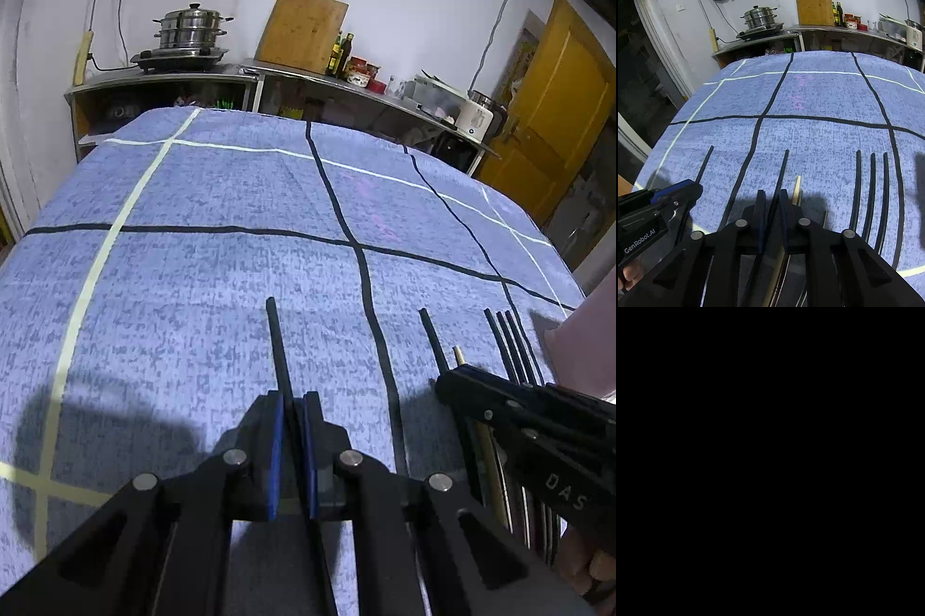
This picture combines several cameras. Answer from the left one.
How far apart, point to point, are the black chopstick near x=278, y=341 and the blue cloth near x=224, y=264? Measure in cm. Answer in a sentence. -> The Euclidean distance from the black chopstick near x=278, y=341 to the blue cloth near x=224, y=264 measures 5.6 centimeters.
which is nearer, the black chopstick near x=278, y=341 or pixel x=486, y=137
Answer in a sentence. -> Looking at the black chopstick near x=278, y=341 and pixel x=486, y=137, what sits nearer the lens is the black chopstick near x=278, y=341.
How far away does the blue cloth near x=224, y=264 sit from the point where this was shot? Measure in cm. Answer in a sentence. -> Measured from the camera, the blue cloth near x=224, y=264 is 16.0 centimeters away.
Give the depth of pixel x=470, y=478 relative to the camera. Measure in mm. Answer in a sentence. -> From where the picture was taken, pixel x=470, y=478 is about 121 millimeters away.
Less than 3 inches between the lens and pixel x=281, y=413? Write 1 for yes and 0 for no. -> 0
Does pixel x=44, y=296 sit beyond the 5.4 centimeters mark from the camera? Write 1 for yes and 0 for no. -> 1
